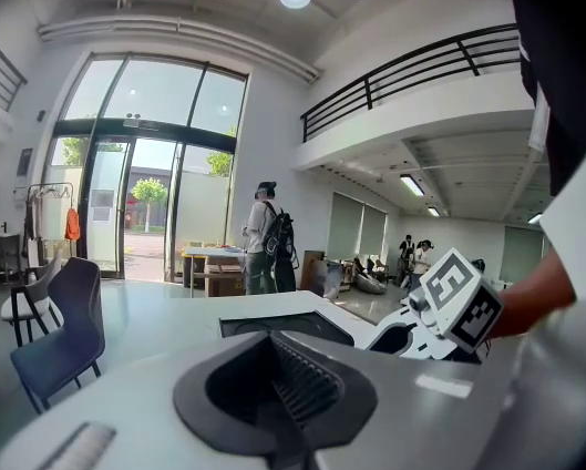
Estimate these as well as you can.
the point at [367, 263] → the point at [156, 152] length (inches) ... 230.1
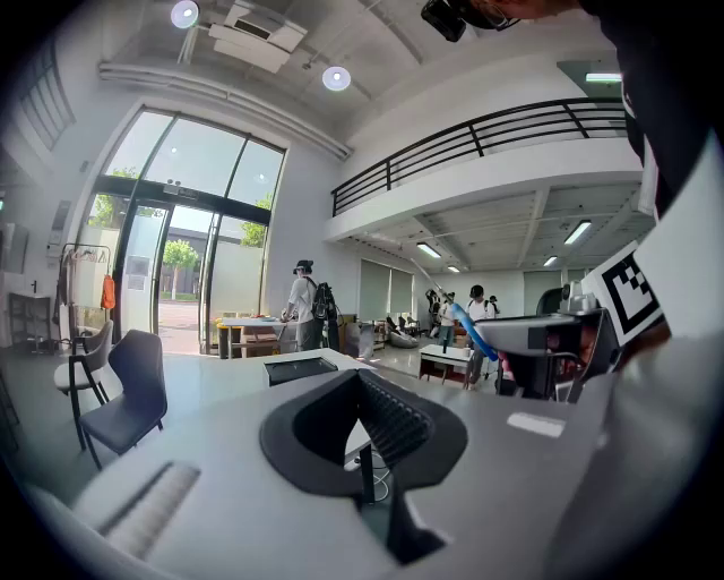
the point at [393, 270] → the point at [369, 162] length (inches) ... 129.2
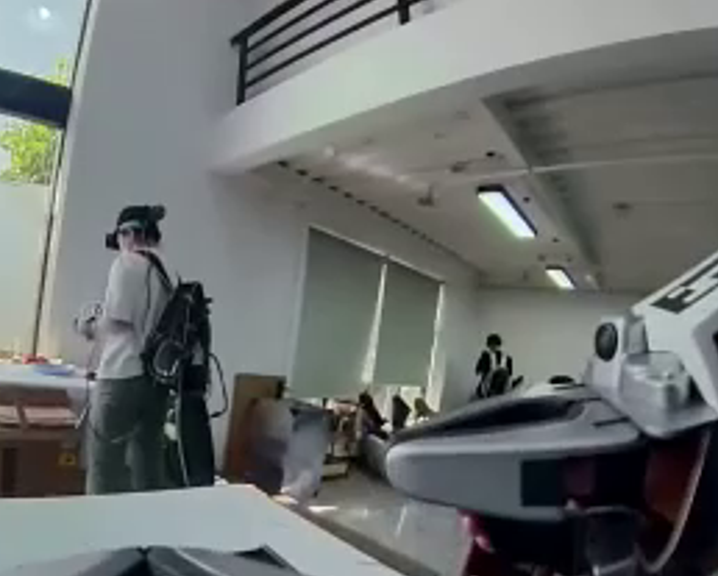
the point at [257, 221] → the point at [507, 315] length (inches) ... 156.7
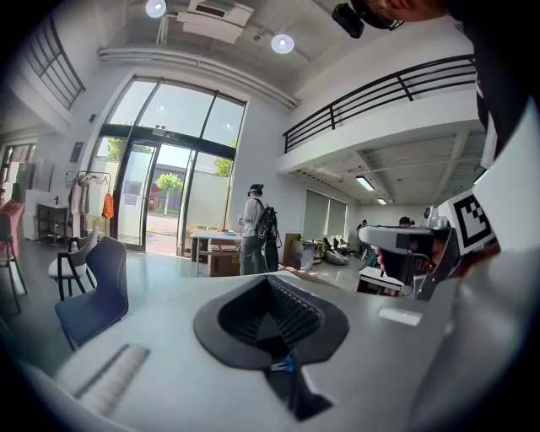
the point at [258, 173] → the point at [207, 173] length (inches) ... 48.5
